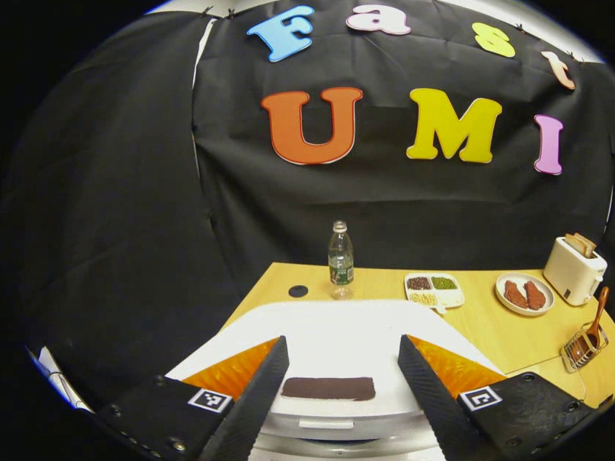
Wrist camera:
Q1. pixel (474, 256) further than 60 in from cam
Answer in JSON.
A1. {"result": false}

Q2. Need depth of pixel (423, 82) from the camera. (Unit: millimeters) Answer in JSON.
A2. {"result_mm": 509}

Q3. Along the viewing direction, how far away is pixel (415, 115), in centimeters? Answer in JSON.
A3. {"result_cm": 57.4}

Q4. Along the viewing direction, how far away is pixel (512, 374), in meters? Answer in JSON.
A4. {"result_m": 0.211}

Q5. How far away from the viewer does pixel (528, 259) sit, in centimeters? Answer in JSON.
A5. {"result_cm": 63.0}

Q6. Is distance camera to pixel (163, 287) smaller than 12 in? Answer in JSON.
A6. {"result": false}

